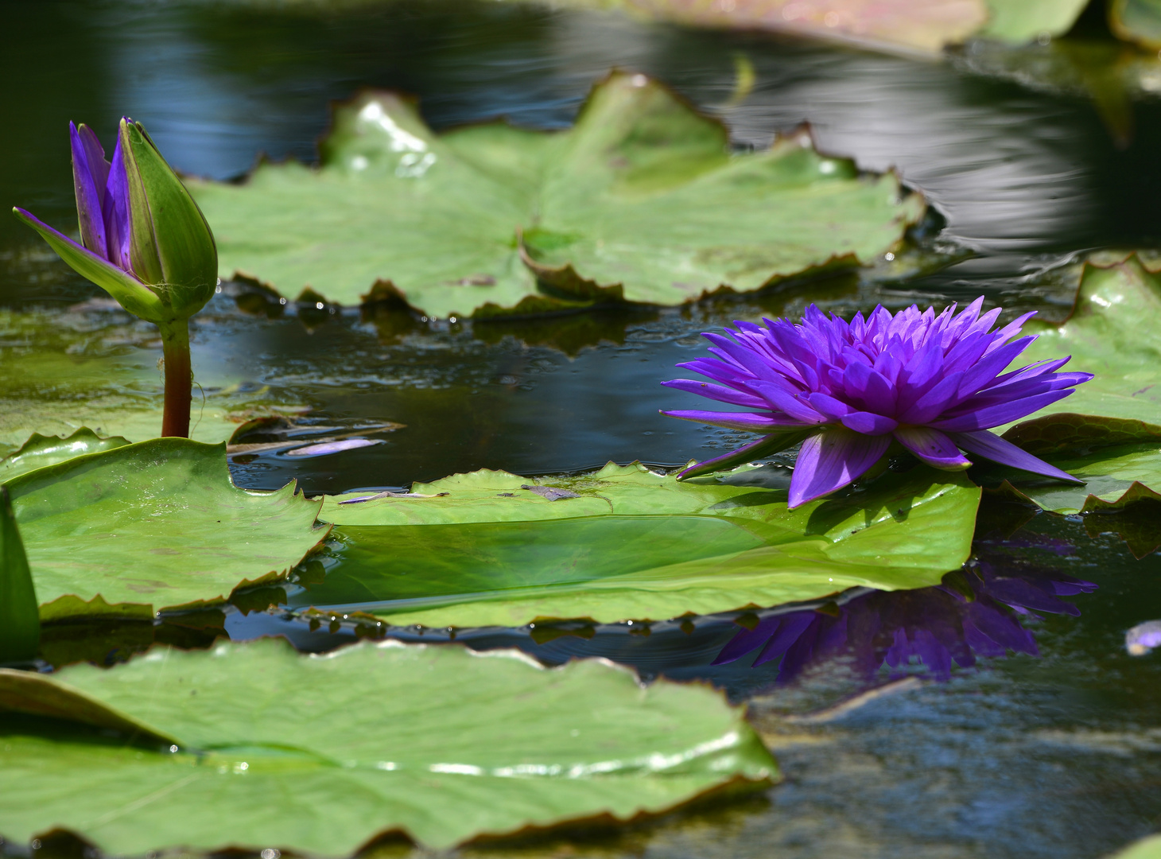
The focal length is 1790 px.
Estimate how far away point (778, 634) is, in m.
0.474
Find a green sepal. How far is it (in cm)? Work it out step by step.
Location: (172, 227)
Edges: (135, 124), (199, 308)
Size in pixels = sqrt((199 - 135)^2 + (308 - 124)^2) = 195 px
True size: about 5.6 cm
Depth = focal length * true size / size in pixels = 1790 * 5.6 / 195 = 51.4 cm
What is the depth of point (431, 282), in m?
0.757
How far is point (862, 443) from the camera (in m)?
0.515
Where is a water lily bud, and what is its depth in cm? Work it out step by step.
Location: (136, 227)
Edges: (73, 126), (187, 316)
Size in pixels = sqrt((187 - 73)^2 + (316 - 126)^2) = 222 px
True size: about 6.4 cm
Depth = focal length * true size / size in pixels = 1790 * 6.4 / 222 = 51.6 cm
